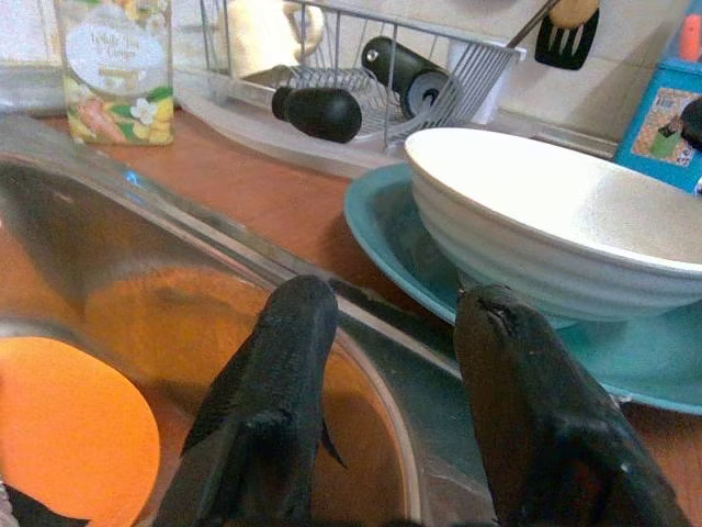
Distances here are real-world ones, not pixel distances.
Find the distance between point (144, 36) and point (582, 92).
0.622 meters.
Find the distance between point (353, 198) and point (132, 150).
0.210 meters.
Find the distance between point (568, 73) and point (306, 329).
0.749 meters.
